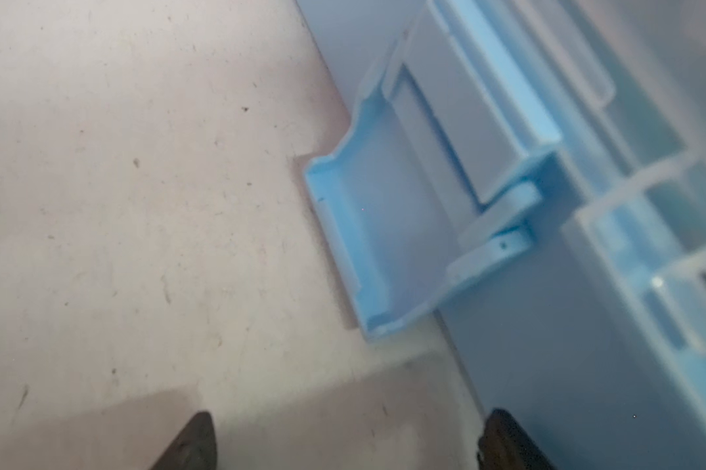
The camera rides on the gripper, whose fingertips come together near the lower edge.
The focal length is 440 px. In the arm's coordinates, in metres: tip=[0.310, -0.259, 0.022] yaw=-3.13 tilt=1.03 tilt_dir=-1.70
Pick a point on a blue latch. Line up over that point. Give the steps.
Blue latch: at (367, 242)
Going straight down, the gripper lands at: (333, 449)
Gap right in the image ≈ 0.007 m
Gap up in the image ≈ 0.045 m
Image right, in the arm's axes = (cos(yaw), sin(yaw)) = (cos(-3.13), sin(-3.13)) = (-1.000, -0.012)
Image up, in the arm's axes = (-sin(yaw), cos(yaw)) = (0.012, -1.000)
Move = gap right × image right + gap up × image up = 0.007 × (-1.000, -0.012) + 0.045 × (0.012, -1.000) = (-0.006, -0.045) m
New position = tip + move = (0.310, -0.259) + (-0.006, -0.045) = (0.304, -0.304) m
Distance to move = √((-0.006)² + (-0.045)²) = 0.045 m
Lined up before the move (within 0.02 m)? 0.045 ≥ 0.02, so no
